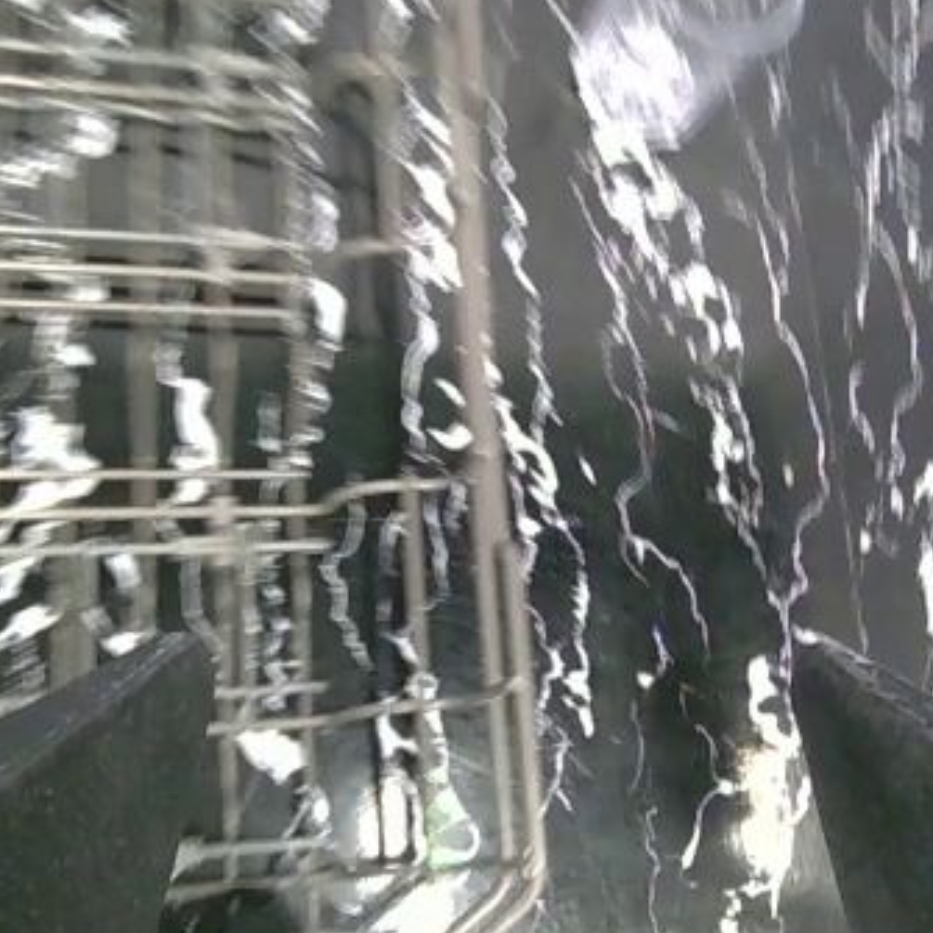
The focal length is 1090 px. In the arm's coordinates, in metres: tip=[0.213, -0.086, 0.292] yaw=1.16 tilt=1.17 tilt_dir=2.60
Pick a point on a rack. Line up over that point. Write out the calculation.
Rack: at (40, 271)
Going straight down, the gripper lands at: (286, 781)
Gap right in the picture ≈ -0.112 m
Gap up in the picture ≈ 0.197 m
Picture right, in the arm's axes = (cos(yaw), sin(yaw)) = (cos(1.16), sin(1.16)) = (0.399, 0.917)
Picture up, in the arm's axes = (-sin(yaw), cos(yaw)) = (-0.917, 0.399)
Move = gap right × picture right + gap up × picture up = -0.112 × (0.399, 0.917) + 0.197 × (-0.917, 0.399) = (-0.225, -0.024) m
Target = tip + move = (0.213, -0.086) + (-0.225, -0.024) = (-0.012, -0.110) m
Length of the move = √((-0.225)² + (-0.024)²) = 0.226 m
Lined up before the move (within 0.02 m)? 0.226 ≥ 0.02, so no
